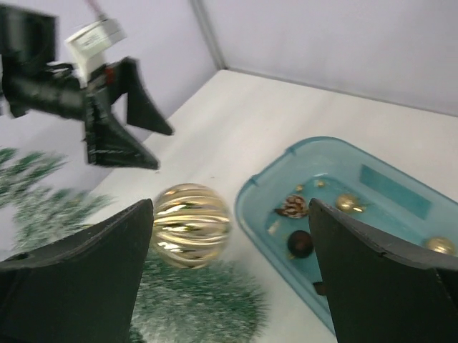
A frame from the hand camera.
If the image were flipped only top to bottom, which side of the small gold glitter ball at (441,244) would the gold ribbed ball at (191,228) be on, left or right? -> Left.
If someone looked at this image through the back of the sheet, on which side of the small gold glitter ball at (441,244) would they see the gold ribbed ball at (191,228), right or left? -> Right.
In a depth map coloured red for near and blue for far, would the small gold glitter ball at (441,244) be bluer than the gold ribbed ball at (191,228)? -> Yes.
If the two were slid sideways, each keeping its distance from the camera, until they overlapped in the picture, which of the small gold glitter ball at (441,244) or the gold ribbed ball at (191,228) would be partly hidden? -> The small gold glitter ball.
